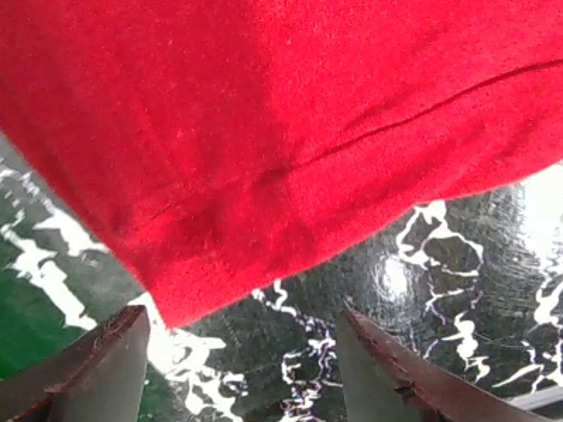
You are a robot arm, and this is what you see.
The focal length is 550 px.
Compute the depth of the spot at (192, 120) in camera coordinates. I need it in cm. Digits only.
12.9

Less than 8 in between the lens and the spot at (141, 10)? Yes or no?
Yes

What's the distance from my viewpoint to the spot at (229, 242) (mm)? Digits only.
151

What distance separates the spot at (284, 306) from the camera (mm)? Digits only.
189

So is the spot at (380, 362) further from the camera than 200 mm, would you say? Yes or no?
No

